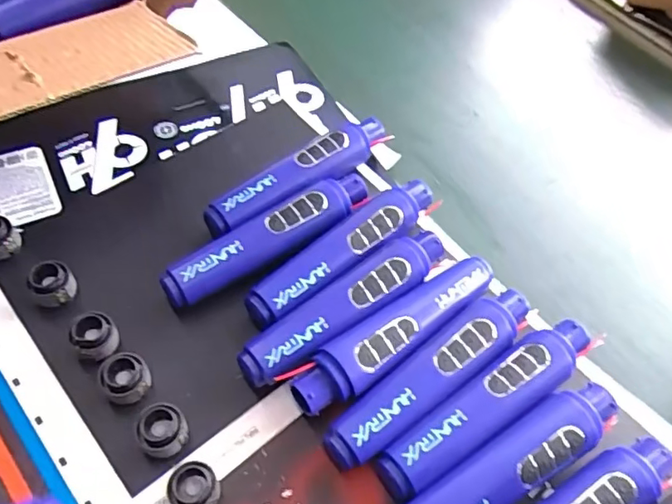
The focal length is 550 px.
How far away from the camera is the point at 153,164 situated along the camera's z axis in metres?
0.488

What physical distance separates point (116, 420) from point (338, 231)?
0.654ft

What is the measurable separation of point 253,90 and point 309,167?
0.454 feet

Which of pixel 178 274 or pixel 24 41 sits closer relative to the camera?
pixel 178 274

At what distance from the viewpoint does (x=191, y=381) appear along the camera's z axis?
0.381 m

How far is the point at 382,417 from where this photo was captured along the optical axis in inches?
13.45

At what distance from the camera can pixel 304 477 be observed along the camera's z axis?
349mm

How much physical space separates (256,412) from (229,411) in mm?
18

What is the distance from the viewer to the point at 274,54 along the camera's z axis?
1.918 ft

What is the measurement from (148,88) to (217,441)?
0.361m

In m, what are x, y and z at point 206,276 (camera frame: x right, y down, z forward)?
(-0.092, 0.017, 0.392)

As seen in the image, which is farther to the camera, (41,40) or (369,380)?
(41,40)

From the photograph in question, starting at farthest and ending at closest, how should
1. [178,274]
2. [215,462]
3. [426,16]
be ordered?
[426,16]
[178,274]
[215,462]

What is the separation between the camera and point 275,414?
371 millimetres

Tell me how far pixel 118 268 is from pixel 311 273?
0.555 ft

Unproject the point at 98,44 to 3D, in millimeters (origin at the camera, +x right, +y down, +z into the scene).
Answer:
(-188, -164, 438)

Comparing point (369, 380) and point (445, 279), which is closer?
point (369, 380)

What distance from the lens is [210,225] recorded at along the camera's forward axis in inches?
16.88

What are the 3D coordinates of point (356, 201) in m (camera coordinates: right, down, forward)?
(0.017, -0.042, 0.454)

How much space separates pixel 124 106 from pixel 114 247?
0.157 m

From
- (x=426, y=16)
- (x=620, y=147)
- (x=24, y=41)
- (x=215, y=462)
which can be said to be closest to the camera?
(x=215, y=462)

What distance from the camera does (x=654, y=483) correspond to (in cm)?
33.6

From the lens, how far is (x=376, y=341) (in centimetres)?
37.0
